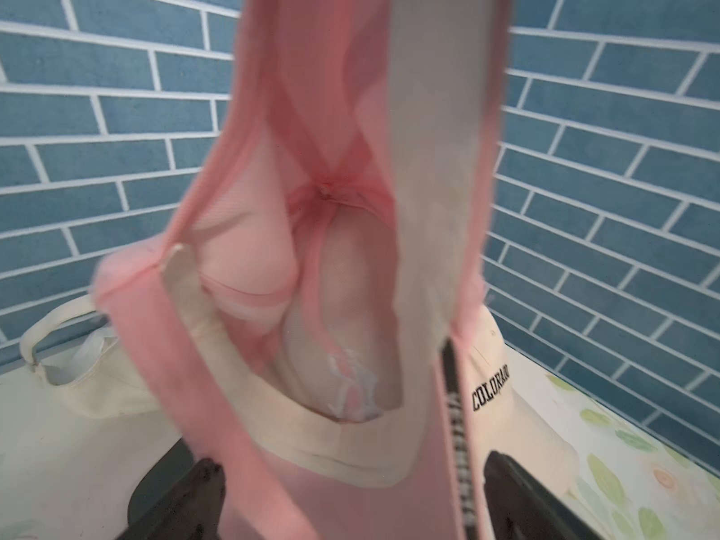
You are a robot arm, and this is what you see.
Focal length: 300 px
Taking depth into account, the spot at (x=24, y=38) and the spot at (x=591, y=386) are 789 mm apart.
From the lens, the spot at (x=565, y=503) is about 309 mm away.
The z-distance from the camera to the spot at (x=0, y=117) is 272 mm.
Comparing how far the spot at (x=625, y=167) and the spot at (x=24, y=38) are from the camera, the nearer is the spot at (x=24, y=38).
In the comparison between the spot at (x=55, y=268) and the spot at (x=591, y=386), the closer to the camera is the spot at (x=55, y=268).
The depth of the spot at (x=93, y=484) is 247 mm.
The spot at (x=565, y=503) lies at a distance from the spot at (x=625, y=167) of about 375 mm.
